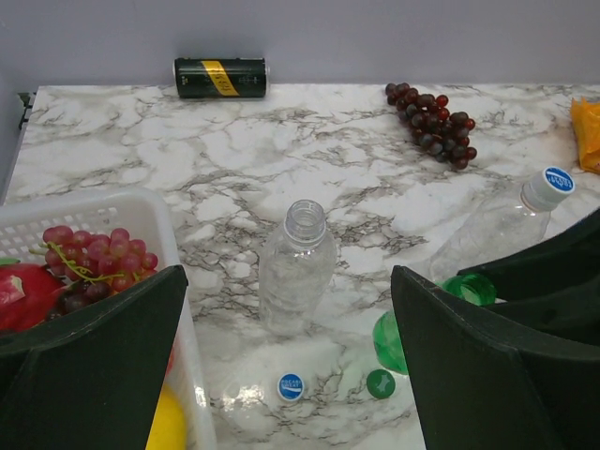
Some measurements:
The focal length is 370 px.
Compared with the green cap @ 380,380, is the green bottle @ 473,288 on the right or the left in the picture? right
To get the fruit basket @ 136,210 over to the green cap @ 380,380, would it have to go right or left in the image? right
compared to the green bottle, is the fruit basket @ 136,210 farther from or closer to the camera? farther
